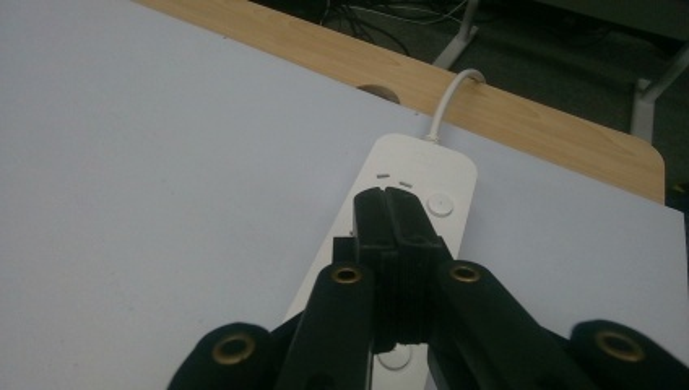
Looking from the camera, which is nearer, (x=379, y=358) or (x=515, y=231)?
(x=379, y=358)

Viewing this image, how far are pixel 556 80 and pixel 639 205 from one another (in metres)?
1.490

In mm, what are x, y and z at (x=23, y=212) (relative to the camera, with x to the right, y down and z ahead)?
(-195, 11, 214)

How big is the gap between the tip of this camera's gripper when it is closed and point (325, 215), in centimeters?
11.3

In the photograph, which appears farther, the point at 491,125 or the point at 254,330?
the point at 491,125

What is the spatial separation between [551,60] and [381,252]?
183.3 cm

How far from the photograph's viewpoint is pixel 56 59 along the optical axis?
299 mm

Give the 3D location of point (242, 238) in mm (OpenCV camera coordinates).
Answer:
(-60, 26, 211)

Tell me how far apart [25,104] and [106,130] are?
7.3 centimetres

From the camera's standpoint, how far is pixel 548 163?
0.260 metres

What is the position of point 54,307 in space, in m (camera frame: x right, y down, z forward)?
(-0.151, 0.059, 0.182)

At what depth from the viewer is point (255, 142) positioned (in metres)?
0.255

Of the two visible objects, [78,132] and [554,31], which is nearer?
[78,132]

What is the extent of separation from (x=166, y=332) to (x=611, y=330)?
186 mm

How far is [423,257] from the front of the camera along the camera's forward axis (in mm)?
75

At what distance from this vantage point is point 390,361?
147 mm

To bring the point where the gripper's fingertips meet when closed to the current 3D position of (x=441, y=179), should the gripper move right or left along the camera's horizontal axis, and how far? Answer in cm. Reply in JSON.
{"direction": "right", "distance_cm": 4.8}

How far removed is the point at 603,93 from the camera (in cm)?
143.7

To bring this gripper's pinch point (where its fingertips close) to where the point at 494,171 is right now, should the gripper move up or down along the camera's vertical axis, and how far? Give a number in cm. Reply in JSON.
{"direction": "up", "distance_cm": 2.3}

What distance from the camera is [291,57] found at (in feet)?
1.128

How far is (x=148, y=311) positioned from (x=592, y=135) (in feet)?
1.195

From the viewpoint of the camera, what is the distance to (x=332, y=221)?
0.724 ft

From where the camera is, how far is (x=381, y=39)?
153.4 centimetres

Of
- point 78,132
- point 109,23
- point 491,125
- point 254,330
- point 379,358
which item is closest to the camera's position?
point 254,330

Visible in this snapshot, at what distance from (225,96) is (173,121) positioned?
0.145 ft

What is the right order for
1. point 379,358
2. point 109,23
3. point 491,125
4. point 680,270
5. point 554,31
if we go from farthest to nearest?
1. point 554,31
2. point 109,23
3. point 491,125
4. point 680,270
5. point 379,358

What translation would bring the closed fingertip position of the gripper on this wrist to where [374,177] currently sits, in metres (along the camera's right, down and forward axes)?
(0.009, -0.016, 0.092)
